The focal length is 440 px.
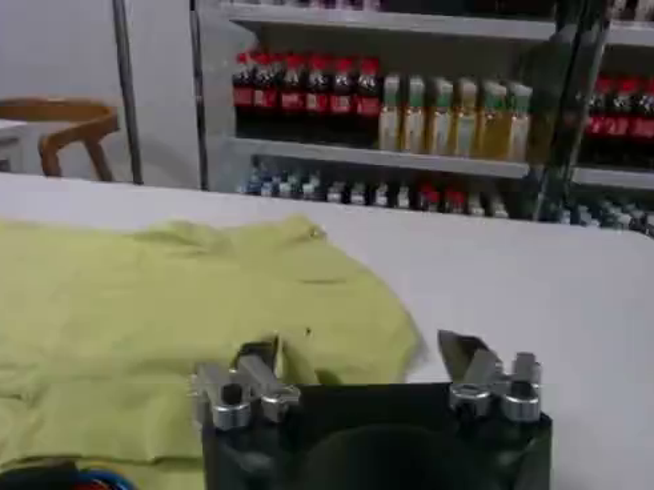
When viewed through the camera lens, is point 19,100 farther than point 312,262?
Yes

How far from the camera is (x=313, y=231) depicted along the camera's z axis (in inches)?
19.14

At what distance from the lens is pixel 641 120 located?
1.130 m

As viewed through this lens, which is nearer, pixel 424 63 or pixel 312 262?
pixel 312 262

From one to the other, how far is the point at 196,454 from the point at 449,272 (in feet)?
0.924

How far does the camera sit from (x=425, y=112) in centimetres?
123.7

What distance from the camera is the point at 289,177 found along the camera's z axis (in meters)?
1.434

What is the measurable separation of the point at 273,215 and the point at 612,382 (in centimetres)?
38.7

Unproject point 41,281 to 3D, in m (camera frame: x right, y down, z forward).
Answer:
(-0.233, 0.030, 0.371)

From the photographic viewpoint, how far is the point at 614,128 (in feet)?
3.737

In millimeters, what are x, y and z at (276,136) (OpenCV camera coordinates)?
(-147, -320, 1321)

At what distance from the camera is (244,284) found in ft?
1.247

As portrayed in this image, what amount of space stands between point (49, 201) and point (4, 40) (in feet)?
6.425

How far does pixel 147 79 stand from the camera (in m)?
1.912

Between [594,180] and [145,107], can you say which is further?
[145,107]

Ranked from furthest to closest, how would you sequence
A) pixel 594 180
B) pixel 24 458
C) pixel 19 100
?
pixel 19 100 > pixel 594 180 > pixel 24 458

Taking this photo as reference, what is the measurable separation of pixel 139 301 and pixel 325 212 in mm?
270

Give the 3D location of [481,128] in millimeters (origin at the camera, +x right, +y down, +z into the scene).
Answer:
(432, -324, 1212)

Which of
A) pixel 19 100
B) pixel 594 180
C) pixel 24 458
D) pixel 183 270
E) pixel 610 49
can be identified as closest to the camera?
pixel 24 458

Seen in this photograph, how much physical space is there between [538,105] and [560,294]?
96.9 centimetres

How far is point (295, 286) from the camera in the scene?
1.239 ft

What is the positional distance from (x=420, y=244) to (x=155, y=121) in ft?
5.909

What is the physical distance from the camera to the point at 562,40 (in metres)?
1.059
